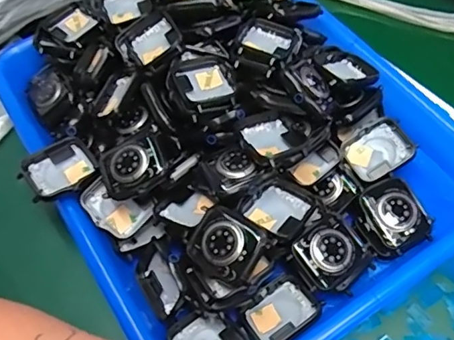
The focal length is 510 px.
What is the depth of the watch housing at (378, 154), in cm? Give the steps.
Edges: (350, 169), (404, 133)
Actual size ~ 4.4 cm
Size in pixels = sqrt((404 - 350)**2 + (169 - 133)**2) = 65 px
Distance = focal length * actual size / size in pixels = 510 * 4.4 / 65 = 34.5 cm
